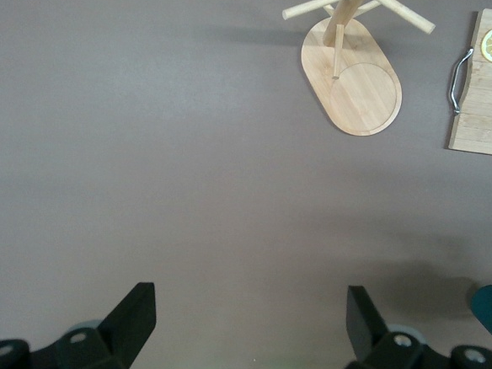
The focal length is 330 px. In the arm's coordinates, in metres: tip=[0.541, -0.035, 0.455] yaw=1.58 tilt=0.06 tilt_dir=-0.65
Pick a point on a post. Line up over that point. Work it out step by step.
Post: pixel (352, 3)
Spot straight below the gripper: (275, 180)
Offset right in the picture ~ 0.098 m
Offset up in the picture ~ 0.230 m
Picture right, in the arm's axes = (cos(yaw), sin(yaw)) = (cos(1.58), sin(1.58)) = (-0.009, 1.000)
Picture up, in the arm's axes = (-sin(yaw), cos(yaw)) = (-1.000, -0.009)
Move = offset right * picture right + offset up * picture up = 0.098 * (-0.009, 1.000) + 0.230 * (-1.000, -0.009) = (-0.231, 0.096) m
New position = tip + move = (0.541, -0.035) + (-0.231, 0.096) = (0.310, 0.061) m
Distance to move = sqrt((-0.231)**2 + 0.096**2) = 0.250 m
Lined up to begin with (within 0.02 m)? 0.250 >= 0.02, so no
